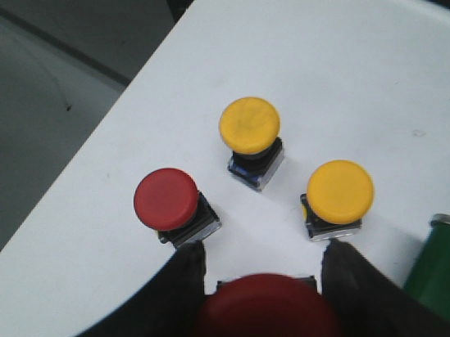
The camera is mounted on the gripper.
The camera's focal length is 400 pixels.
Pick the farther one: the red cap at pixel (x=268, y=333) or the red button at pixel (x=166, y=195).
red button

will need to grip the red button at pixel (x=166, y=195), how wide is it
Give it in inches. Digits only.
1.5

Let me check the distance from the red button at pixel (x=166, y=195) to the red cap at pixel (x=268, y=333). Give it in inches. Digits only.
6.0

